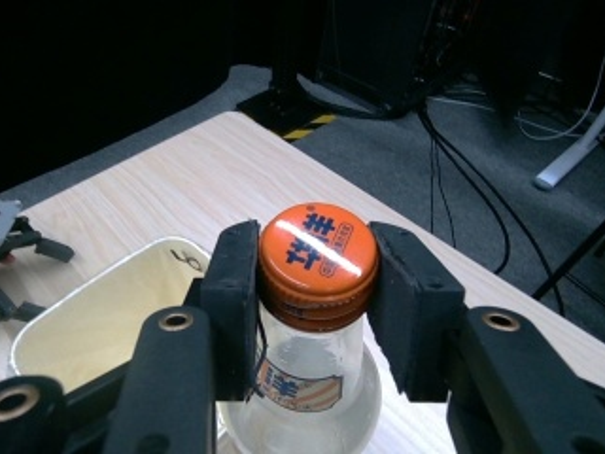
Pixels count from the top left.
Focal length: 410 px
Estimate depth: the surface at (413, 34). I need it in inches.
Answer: about 62 in
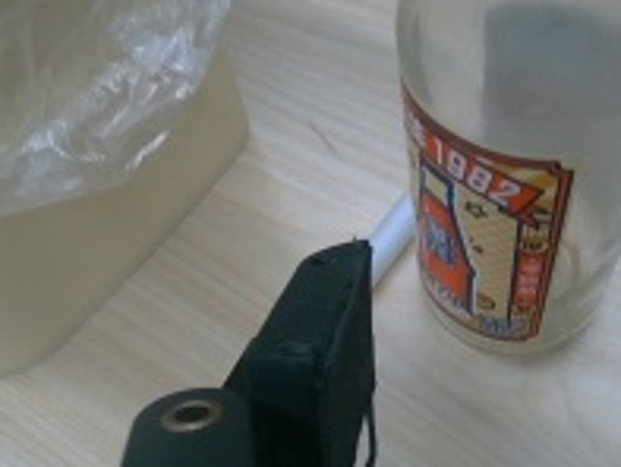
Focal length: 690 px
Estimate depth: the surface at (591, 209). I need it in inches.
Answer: about 6 in
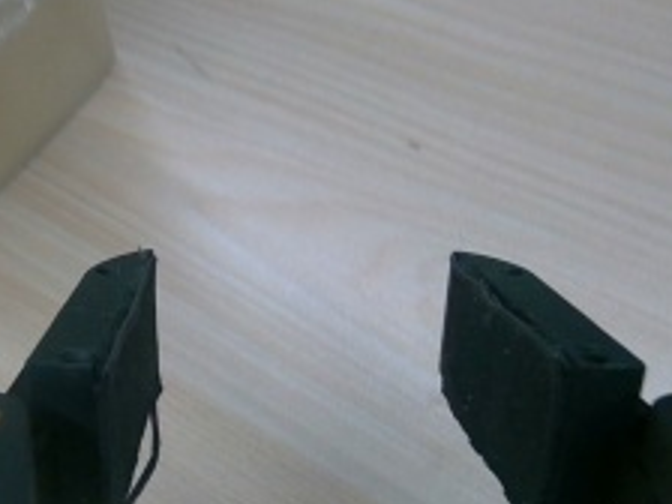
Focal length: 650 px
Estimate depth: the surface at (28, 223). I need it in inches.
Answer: about 8 in
